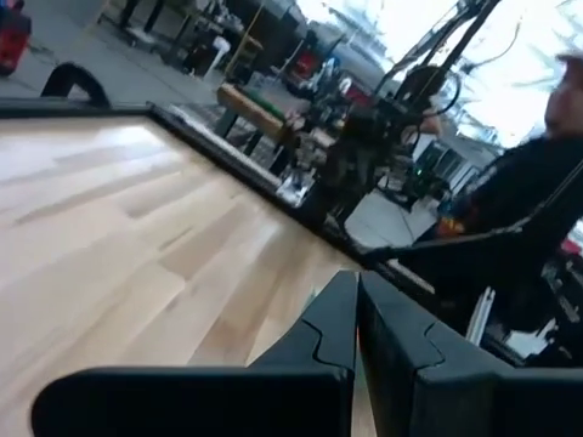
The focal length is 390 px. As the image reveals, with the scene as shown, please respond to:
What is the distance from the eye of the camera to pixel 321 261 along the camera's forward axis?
0.67 metres

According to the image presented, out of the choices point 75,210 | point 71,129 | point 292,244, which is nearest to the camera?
point 75,210

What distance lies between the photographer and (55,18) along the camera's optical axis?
13.712ft

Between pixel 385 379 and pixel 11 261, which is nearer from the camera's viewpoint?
pixel 385 379

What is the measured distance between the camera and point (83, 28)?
14.702 feet

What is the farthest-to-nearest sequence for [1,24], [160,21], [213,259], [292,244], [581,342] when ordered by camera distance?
[160,21], [1,24], [581,342], [292,244], [213,259]

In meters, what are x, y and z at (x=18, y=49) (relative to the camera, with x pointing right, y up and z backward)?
(-1.719, 1.073, -2.628)

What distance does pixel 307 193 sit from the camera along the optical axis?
860 mm

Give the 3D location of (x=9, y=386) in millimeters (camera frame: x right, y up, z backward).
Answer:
(-158, -95, -232)

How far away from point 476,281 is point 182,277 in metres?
0.59

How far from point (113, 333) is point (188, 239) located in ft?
0.61

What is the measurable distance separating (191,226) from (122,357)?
239 millimetres

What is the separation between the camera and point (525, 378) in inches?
1.32

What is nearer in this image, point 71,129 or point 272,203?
point 71,129

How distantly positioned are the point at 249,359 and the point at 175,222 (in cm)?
20.9

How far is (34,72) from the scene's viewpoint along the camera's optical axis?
2923 millimetres

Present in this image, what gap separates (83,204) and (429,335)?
16.60 inches

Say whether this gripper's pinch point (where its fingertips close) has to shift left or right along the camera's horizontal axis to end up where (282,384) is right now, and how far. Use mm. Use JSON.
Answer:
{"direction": "left", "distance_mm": 20}

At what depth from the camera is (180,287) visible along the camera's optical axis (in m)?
0.39

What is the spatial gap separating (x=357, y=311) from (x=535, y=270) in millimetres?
786

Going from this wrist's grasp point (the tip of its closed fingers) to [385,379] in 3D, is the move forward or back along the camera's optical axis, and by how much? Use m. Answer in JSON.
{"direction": "back", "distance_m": 0.033}

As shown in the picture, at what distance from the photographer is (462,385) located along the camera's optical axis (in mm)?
45

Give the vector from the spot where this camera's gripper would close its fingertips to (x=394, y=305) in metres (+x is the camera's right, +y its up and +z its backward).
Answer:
(0.002, 0.002, 0.027)

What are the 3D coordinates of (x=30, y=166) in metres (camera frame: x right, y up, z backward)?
(-0.263, 0.052, -0.418)

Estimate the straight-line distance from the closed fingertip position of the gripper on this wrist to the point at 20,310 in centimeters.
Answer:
26.3

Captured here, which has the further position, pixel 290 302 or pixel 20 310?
pixel 290 302

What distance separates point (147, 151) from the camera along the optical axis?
2.067 ft
